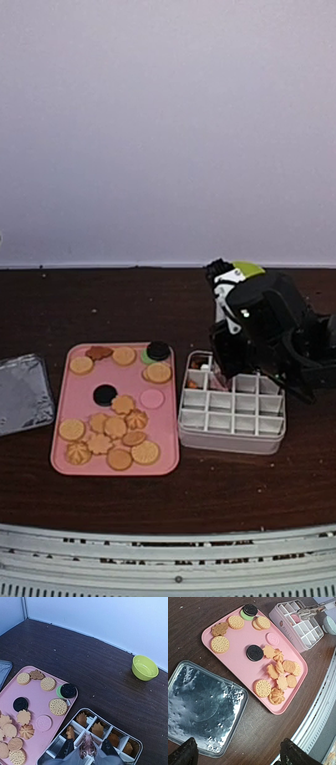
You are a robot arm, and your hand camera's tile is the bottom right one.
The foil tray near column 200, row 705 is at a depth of 10.1 inches.
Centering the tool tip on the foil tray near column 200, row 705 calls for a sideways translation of 3.5 inches left.
